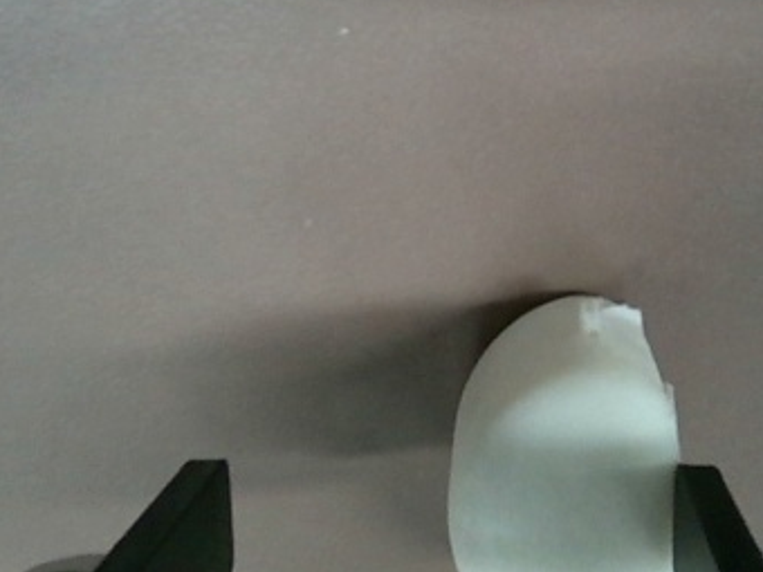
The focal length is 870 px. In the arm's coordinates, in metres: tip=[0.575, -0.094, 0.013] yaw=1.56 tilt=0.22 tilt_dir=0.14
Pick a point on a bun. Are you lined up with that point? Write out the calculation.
Bun: pixel (566, 483)
Where the gripper would land: (450, 524)
Gap right in the image ≈ 0.020 m
Gap up in the image ≈ 0.021 m
Image right, in the arm's axes = (cos(yaw), sin(yaw)) = (cos(1.56), sin(1.56)) = (0.011, 1.000)
Image up, in the arm's axes = (-sin(yaw), cos(yaw)) = (-1.000, 0.011)
Move = gap right × image right + gap up × image up = 0.020 × (0.011, 1.000) + 0.021 × (-1.000, 0.011) = (-0.021, 0.020) m
New position = tip + move = (0.575, -0.094) + (-0.021, 0.020) = (0.554, -0.074) m
Length of the move = √((-0.021)² + 0.020²) = 0.029 m
Lined up (within 0.02 m)? 0.029 ≥ 0.02, so no
